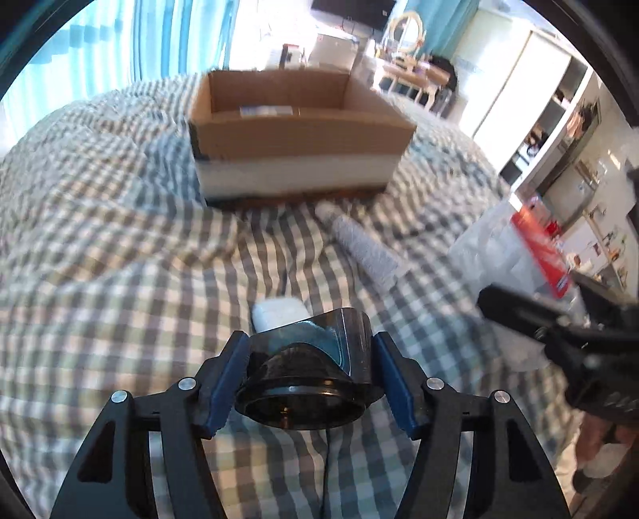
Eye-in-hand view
I want the one farther from the camera, the point at 366,176 or the small white case seen at 278,313.
=> The point at 366,176.
In terms of distance from the camera, by what margin does the point at 328,158 exceed the point at 337,406?
=> 10.3 centimeters.
Could you estimate how far the checked bedspread seen at 120,280 is from the camera?
=> 12.5 centimeters.
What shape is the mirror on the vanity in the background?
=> The mirror is oval.
Which is the more distant of the point at 105,234 and the cardboard box seen at 296,136?
=> The cardboard box seen at 296,136.
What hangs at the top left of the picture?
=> A light blue curtain hangs there.
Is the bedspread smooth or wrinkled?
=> The bedspread is wrinkled.
